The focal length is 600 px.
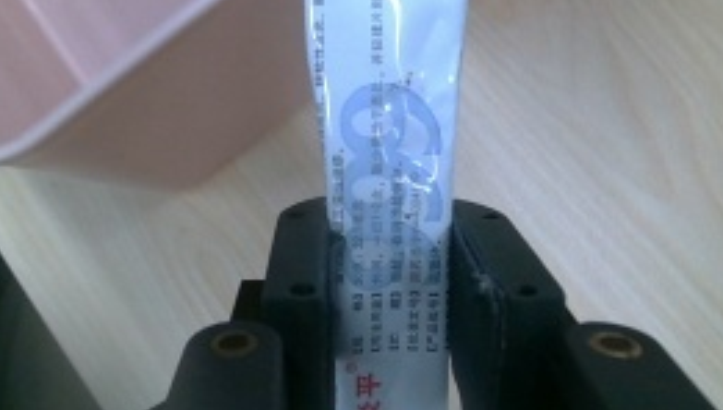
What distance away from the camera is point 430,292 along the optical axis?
9.4 cm

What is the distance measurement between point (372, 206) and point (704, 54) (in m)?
0.207

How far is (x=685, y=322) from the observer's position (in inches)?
9.28

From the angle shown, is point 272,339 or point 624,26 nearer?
point 272,339

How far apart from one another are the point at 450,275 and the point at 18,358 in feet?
0.960

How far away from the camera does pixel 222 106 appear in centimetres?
18.9

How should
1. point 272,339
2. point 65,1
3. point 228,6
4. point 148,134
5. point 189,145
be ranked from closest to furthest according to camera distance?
point 272,339 → point 228,6 → point 148,134 → point 189,145 → point 65,1

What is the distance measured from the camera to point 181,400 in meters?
0.061

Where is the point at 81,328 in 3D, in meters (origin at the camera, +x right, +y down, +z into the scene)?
(-0.121, 0.053, 0.252)

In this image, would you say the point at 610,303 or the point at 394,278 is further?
the point at 610,303

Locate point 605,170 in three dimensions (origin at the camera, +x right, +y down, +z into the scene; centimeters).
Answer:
(9.5, -1.4, 24.1)

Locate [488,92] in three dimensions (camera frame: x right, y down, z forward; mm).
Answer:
(51, -45, 247)

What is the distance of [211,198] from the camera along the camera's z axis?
0.830 ft

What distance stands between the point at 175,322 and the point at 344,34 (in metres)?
0.195

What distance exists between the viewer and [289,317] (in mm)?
75

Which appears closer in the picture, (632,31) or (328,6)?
(328,6)

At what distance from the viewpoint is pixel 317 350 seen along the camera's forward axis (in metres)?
0.076

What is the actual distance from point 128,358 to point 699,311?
0.756 feet

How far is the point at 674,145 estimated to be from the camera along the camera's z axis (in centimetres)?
24.0

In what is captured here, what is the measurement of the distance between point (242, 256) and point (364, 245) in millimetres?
166

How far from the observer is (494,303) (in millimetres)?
77

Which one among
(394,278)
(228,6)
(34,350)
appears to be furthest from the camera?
(34,350)

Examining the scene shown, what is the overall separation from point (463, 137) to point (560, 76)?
4.5 cm
